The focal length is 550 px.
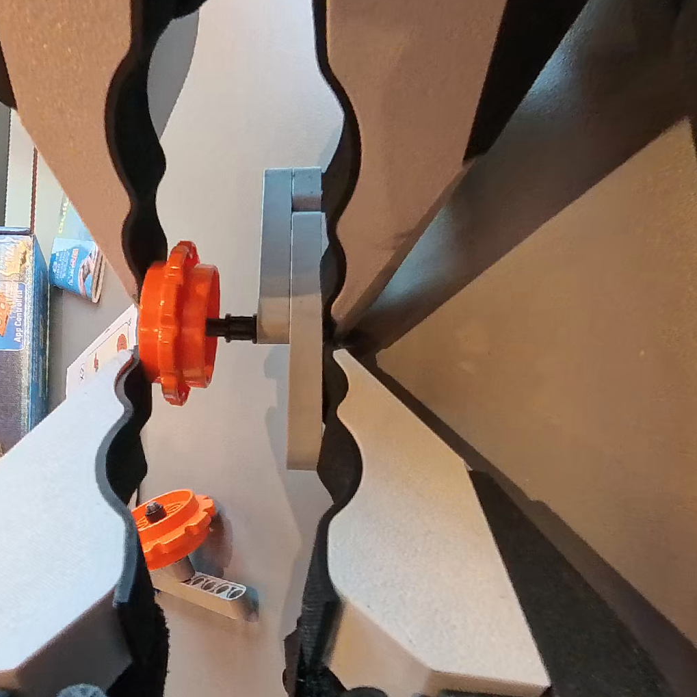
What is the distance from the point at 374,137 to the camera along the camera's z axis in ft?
0.326

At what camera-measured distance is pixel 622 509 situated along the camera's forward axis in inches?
3.99

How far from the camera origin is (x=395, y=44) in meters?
0.089

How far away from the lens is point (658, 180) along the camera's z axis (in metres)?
0.108

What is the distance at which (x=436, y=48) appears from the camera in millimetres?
90

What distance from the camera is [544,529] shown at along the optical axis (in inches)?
4.31

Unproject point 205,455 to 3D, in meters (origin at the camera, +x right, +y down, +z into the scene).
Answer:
(-0.057, 0.042, 0.203)

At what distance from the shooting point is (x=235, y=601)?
0.162 metres

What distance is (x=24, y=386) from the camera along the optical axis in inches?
13.56

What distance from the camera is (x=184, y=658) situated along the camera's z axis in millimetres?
194

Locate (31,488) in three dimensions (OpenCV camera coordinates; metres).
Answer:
(-0.051, 0.023, 0.078)

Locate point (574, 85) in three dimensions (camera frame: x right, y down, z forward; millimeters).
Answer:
(40, -48, 122)
